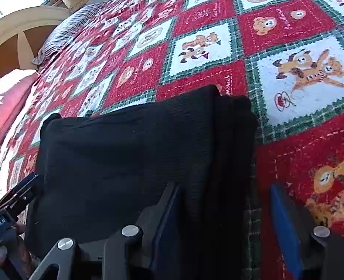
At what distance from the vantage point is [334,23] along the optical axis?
0.14 m

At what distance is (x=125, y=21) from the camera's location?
0.60 metres

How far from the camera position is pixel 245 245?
0.340ft

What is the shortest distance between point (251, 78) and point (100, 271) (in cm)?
16.6

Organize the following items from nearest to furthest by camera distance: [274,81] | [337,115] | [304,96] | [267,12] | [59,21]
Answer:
[337,115]
[304,96]
[274,81]
[267,12]
[59,21]

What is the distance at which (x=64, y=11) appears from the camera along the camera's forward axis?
5.237 feet

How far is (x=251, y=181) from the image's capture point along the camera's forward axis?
12.2 centimetres

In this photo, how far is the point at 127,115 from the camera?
0.573ft

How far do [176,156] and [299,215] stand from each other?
77mm

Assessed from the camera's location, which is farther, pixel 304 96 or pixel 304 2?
pixel 304 2

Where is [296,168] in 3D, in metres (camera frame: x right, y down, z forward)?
(0.065, 0.016, 0.106)

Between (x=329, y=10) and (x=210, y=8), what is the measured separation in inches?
7.48

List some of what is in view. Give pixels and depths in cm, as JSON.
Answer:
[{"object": "pants", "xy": [133, 154], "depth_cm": 15.6}]

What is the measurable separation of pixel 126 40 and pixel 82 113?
212mm

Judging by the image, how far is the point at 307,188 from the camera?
0.10 metres

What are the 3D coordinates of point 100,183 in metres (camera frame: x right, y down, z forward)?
(-0.055, 0.033, 0.165)

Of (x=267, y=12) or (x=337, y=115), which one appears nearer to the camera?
(x=337, y=115)

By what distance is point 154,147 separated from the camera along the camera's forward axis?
145 millimetres
